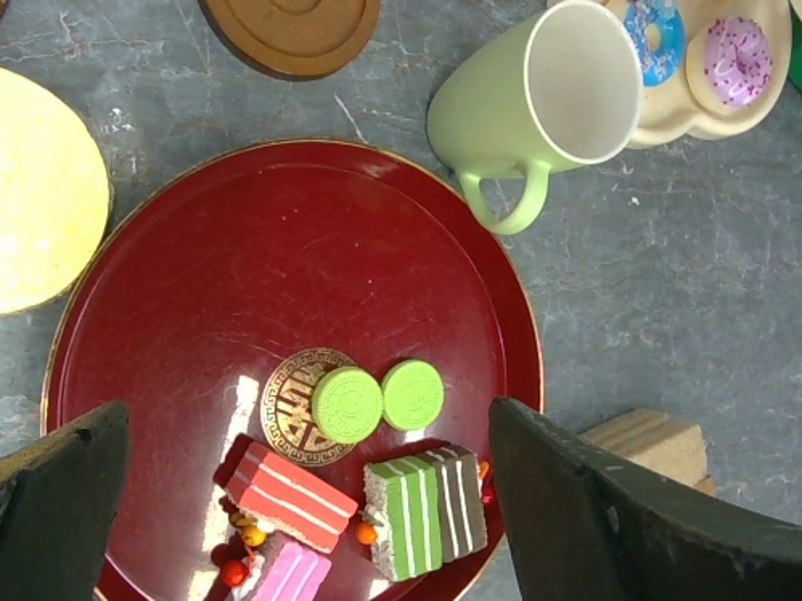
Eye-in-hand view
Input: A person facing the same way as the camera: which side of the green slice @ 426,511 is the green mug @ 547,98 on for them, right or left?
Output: right
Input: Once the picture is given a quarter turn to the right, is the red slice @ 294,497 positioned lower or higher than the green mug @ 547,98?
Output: higher
